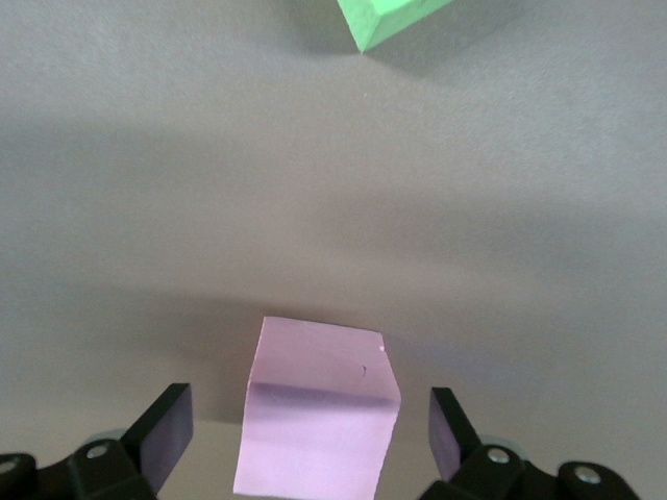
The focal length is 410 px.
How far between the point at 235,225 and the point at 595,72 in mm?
183

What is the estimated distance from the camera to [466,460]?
0.355ft

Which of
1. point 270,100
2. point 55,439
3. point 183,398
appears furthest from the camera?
point 55,439

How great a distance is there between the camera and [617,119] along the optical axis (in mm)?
190

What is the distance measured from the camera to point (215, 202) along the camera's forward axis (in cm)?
19.4

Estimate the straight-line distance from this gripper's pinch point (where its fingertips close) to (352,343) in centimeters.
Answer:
4.2

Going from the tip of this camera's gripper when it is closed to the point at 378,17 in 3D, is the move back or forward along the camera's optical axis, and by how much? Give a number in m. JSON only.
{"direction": "back", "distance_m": 0.035}

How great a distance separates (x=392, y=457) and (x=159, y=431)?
16.4 cm

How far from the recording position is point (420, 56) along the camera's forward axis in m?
0.179

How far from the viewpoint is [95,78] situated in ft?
0.578

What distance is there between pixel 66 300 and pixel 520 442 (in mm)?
269

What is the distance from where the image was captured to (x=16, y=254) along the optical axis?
0.198 meters

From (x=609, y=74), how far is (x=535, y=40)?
0.129 feet

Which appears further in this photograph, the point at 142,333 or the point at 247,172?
the point at 142,333

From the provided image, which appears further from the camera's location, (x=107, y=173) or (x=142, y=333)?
(x=142, y=333)

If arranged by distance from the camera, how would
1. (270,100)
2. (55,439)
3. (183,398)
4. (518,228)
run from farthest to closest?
1. (55,439)
2. (518,228)
3. (270,100)
4. (183,398)

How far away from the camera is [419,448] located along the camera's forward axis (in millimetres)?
242

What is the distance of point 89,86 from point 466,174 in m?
0.177

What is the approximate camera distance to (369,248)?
204 mm

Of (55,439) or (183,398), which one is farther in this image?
(55,439)

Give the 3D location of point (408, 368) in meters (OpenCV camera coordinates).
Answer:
(0.040, 0.063, 0.225)

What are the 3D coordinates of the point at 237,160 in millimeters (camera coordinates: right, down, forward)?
(-47, -44, 189)

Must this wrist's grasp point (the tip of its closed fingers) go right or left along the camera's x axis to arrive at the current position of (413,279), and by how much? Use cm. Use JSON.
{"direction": "right", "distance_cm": 5.0}

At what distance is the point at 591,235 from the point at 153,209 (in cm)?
22.0

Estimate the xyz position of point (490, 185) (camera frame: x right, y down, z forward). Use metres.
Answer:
(0.075, -0.034, 0.197)

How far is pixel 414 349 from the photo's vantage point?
0.727 feet

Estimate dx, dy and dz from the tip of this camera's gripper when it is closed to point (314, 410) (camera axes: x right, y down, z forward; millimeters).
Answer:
(1, 0, -4)
